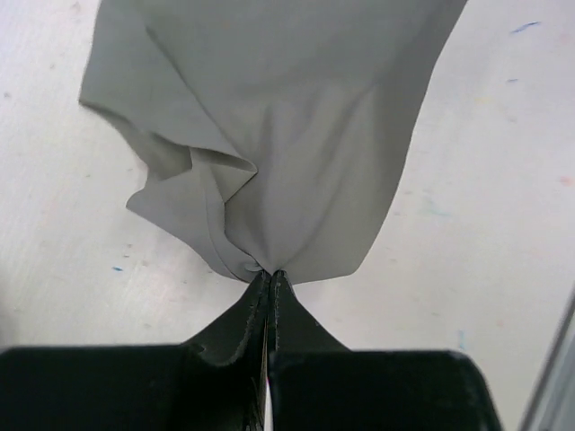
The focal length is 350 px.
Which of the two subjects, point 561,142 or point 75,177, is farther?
point 561,142

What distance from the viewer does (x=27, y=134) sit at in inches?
9.13

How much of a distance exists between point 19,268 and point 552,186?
1.349 feet

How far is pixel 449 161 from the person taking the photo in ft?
0.91

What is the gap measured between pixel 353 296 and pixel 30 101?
0.26m

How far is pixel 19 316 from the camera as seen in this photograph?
235 millimetres

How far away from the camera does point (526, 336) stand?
11.47 inches

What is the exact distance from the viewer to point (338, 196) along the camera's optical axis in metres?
0.24

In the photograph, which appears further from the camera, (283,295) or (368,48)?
(368,48)

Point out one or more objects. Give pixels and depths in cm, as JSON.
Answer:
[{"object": "cloth", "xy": [287, 135], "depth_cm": 23.7}]

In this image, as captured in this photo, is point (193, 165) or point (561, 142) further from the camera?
point (561, 142)

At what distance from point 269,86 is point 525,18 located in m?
0.22

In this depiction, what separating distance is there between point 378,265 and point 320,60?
0.514 ft

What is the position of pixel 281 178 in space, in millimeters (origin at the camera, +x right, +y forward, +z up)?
(-8, 231, 26)

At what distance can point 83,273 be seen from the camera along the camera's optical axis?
0.786 ft

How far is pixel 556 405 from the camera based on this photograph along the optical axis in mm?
294

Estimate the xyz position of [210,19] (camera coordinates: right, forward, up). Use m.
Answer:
(-0.057, 0.240, 0.138)

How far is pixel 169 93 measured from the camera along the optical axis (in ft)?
0.78
